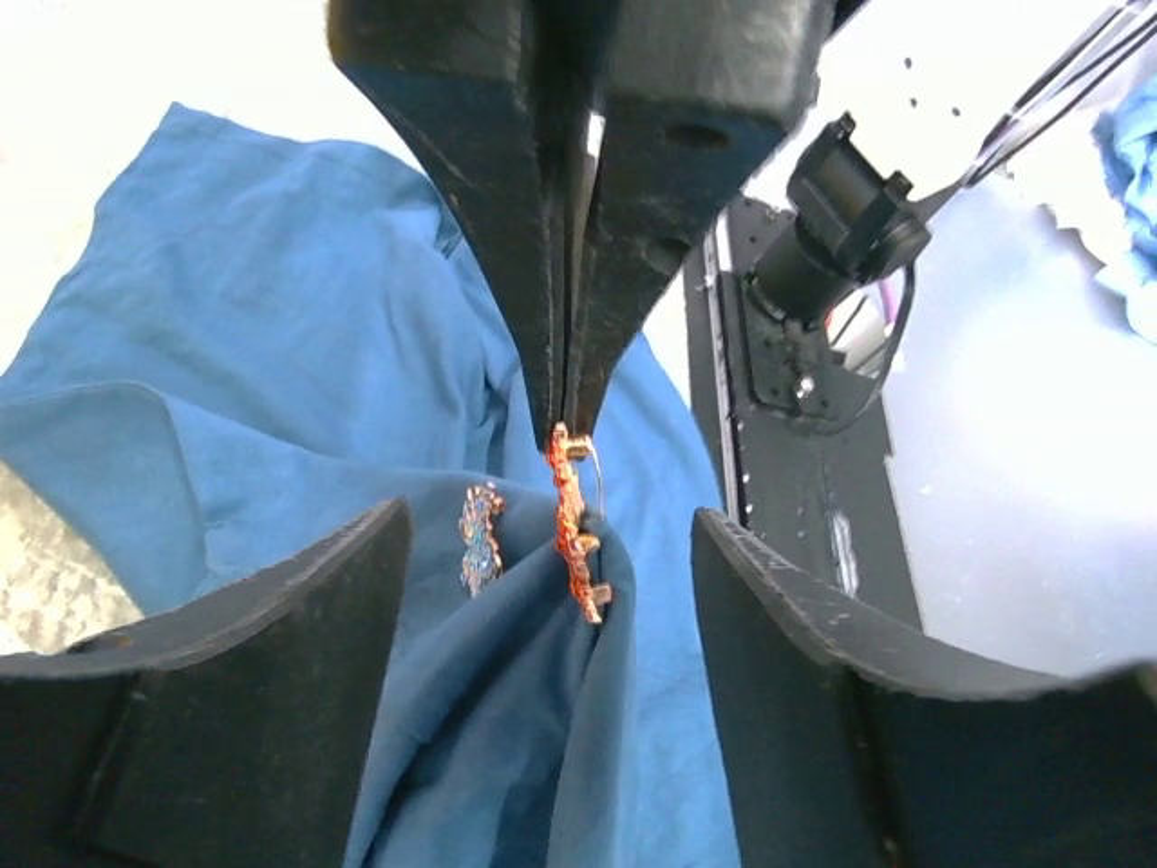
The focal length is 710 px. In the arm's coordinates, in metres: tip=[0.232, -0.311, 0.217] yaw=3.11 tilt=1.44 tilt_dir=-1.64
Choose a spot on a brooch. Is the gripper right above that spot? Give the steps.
Brooch: at (575, 543)
Spot straight below the gripper: (548, 522)
Offset right in the picture ≈ 0.010 m
Offset up in the picture ≈ 0.001 m
Picture right, in the arm's axes = (cos(yaw), sin(yaw)) = (cos(3.11), sin(3.11)) = (-1.000, 0.032)
Picture up, in the arm's axes = (-sin(yaw), cos(yaw)) = (-0.032, -1.000)
Move = offset right × picture right + offset up × picture up = 0.010 × (-1.000, 0.032) + 0.001 × (-0.032, -1.000) = (-0.010, -0.001) m
Target = tip + move = (0.232, -0.311) + (-0.010, -0.001) = (0.222, -0.312) m
Distance to move = √((-0.010)² + (-0.001)²) = 0.010 m
Lined up (within 0.02 m)? 0.010 < 0.02, so yes
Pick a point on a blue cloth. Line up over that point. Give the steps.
Blue cloth: at (272, 351)
Spot straight below the gripper: (548, 522)
Offset right in the picture ≈ -0.100 m
Offset up in the picture ≈ 0.164 m
Picture right, in the arm's axes = (cos(yaw), sin(yaw)) = (cos(3.11), sin(3.11)) = (-1.000, 0.032)
Picture up, in the arm's axes = (-sin(yaw), cos(yaw)) = (-0.032, -1.000)
Move = offset right × picture right + offset up × picture up = -0.100 × (-1.000, 0.032) + 0.164 × (-0.032, -1.000) = (0.095, -0.167) m
Target = tip + move = (0.232, -0.311) + (0.095, -0.167) = (0.327, -0.478) m
Distance to move = √(0.095² + (-0.167)²) = 0.192 m
Lined up before the move (within 0.02 m)? 0.192 ≥ 0.02, so no
